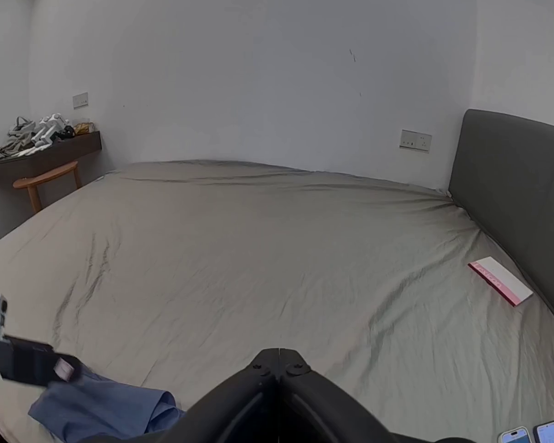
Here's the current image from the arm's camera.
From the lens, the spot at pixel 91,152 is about 56.8in away.
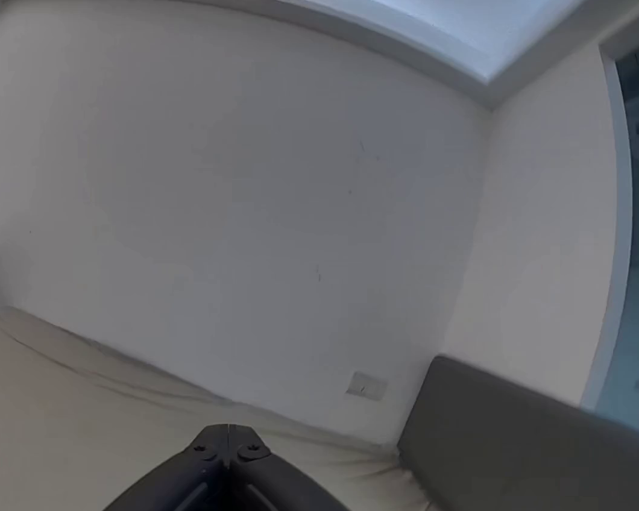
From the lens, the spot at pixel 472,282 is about 59.4in away.
